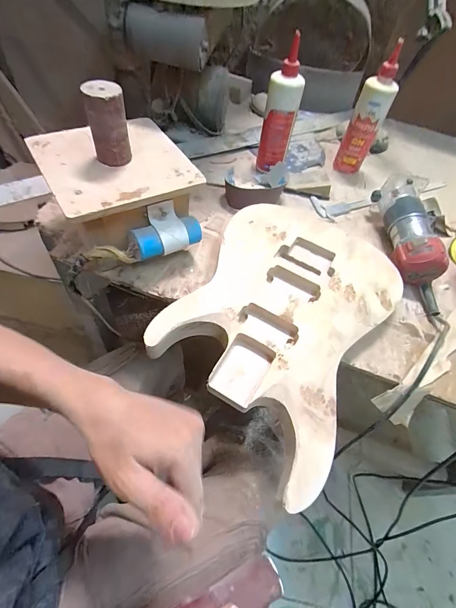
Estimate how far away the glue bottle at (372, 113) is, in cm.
65.1
